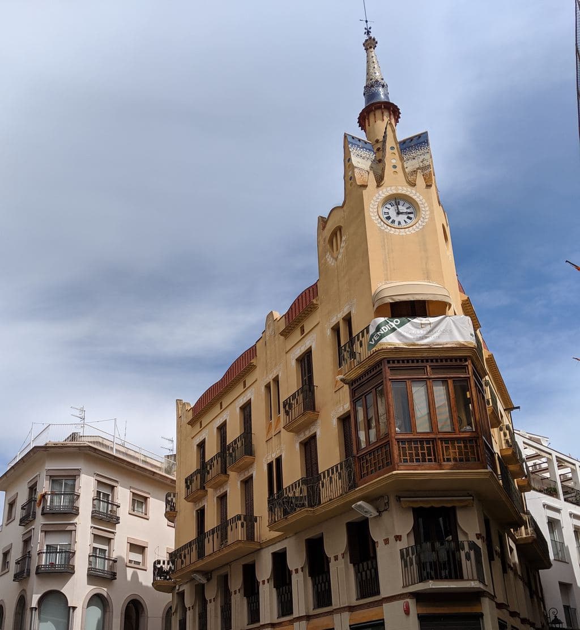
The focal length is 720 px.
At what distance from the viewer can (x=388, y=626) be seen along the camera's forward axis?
798 inches

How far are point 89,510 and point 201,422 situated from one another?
1141cm

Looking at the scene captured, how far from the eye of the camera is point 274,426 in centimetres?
2959

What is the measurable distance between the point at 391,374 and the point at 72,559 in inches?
1112

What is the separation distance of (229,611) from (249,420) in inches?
315

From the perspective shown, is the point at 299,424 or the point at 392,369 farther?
the point at 299,424

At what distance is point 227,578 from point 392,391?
14.4m

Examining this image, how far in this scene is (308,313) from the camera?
28672 millimetres

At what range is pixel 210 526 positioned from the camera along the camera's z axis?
109ft

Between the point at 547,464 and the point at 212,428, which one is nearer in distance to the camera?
the point at 212,428

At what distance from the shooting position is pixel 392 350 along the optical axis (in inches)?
862

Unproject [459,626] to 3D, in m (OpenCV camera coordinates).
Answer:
(4.63, 8.50, 19.72)

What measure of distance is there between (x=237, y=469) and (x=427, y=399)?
12541 millimetres

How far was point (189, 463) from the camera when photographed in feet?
125

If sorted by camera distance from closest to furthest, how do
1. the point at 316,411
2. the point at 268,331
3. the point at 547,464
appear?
the point at 316,411, the point at 268,331, the point at 547,464

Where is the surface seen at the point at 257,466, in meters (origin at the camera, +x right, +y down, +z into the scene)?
(-1.34, 6.34, 30.22)

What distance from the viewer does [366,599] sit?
21734 mm

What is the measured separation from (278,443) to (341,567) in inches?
267

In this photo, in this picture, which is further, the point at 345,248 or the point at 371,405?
the point at 345,248

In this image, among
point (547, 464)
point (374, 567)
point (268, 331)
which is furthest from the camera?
point (547, 464)

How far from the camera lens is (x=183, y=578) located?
112 feet

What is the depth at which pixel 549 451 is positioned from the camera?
151 ft

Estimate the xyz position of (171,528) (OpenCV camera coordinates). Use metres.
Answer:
(-8.12, 14.71, 49.69)
